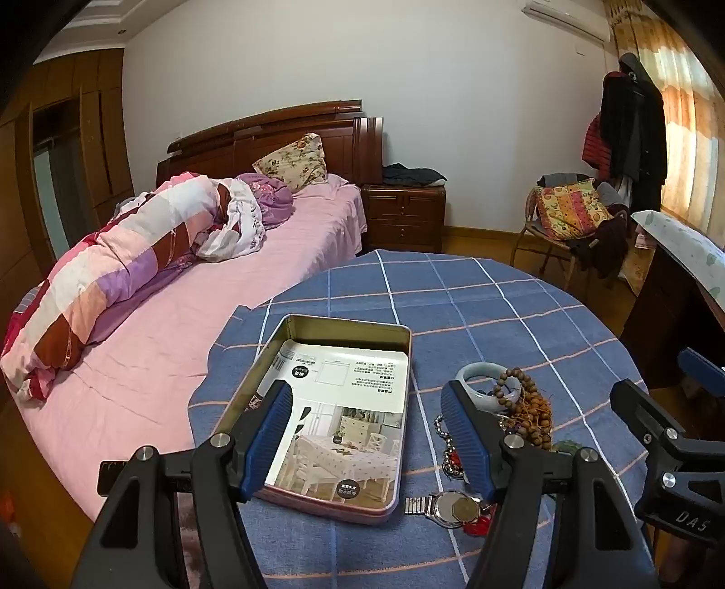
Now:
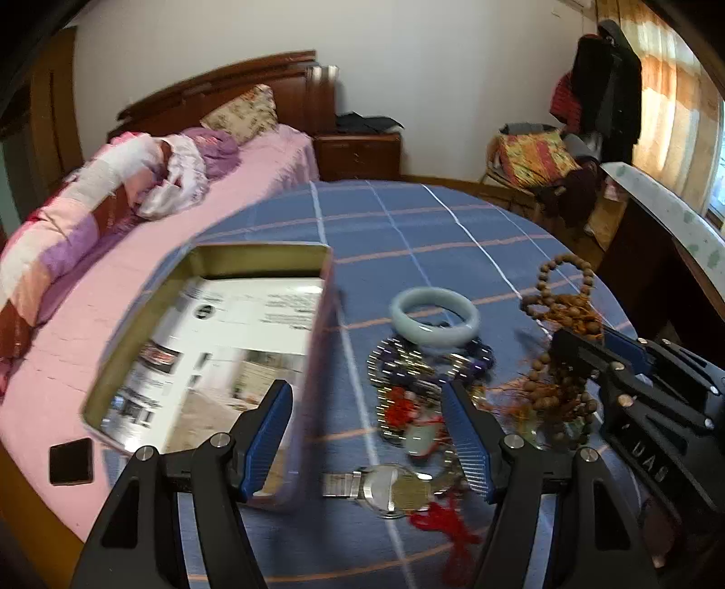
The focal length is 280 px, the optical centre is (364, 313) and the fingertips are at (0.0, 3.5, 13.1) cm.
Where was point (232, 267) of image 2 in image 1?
[321, 335]
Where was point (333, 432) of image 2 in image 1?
[412, 469]
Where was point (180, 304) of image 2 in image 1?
[277, 363]
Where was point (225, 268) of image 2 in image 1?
[314, 335]
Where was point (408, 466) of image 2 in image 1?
[465, 492]
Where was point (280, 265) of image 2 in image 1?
[364, 337]
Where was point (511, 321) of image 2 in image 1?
[545, 386]
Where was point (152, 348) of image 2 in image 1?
[257, 399]
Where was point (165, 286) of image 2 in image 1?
[268, 348]
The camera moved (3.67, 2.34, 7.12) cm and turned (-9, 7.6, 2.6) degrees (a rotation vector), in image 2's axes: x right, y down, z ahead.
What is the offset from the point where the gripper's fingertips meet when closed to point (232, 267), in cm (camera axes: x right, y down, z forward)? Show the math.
In image 1: (321, 335)
Lens distortion: too large to triangulate
Depth by eye ~ 25.1 cm
Right of the camera ~ -13.0 cm
Down from the camera ~ -4.4 cm
Offset = (right, down, depth) - fingertips = (-13.0, -4.4, 25.1) - (0.0, 3.5, 13.1) = (-13.0, -7.9, 12.0) cm
Between the fingers? no
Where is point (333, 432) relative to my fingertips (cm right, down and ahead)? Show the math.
In image 1: (412, 469)
Lens distortion: too large to triangulate
Depth by eye ~ 16.5 cm
Right of the camera ~ -2.0 cm
Down from the camera ~ 7.5 cm
Offset = (right, down, depth) - fingertips = (-2.0, 7.5, 16.5) - (0.0, 3.5, 13.1) = (-2.0, 4.0, 3.4) cm
Between the fingers? no
